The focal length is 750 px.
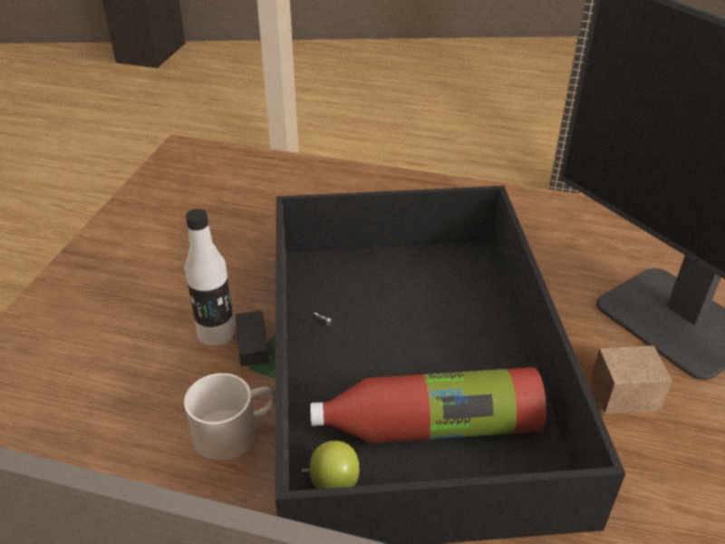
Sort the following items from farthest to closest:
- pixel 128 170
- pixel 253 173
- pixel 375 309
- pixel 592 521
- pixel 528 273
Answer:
pixel 128 170, pixel 253 173, pixel 375 309, pixel 528 273, pixel 592 521

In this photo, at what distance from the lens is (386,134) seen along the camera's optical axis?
115.69 inches

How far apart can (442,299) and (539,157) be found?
1.709 m

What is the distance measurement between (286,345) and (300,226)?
25.5 centimetres

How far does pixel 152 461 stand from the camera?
1.010 metres

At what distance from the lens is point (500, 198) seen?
130.4 centimetres

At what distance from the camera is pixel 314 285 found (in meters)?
1.286

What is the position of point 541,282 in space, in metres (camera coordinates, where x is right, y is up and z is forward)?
(0.267, -0.016, 1.113)

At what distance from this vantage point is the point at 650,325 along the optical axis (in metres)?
1.202

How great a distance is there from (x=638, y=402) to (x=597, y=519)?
0.709ft

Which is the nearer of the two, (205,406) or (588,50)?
(205,406)

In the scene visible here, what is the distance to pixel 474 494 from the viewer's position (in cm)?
85.5

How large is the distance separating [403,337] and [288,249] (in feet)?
0.969

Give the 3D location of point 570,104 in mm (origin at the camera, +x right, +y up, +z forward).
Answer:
(646, 519, 2318)

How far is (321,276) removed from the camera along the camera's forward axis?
1.304 meters

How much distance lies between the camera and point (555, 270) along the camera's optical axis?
1.322m

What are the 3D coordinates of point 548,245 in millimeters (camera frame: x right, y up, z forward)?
(344, 49, 1378)

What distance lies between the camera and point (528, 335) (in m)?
1.178

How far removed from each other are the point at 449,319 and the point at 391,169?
1.546ft

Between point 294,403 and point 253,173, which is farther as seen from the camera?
point 253,173

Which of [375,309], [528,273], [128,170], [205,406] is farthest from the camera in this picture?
[128,170]

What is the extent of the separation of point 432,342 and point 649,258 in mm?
460

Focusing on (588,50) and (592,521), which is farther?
(588,50)
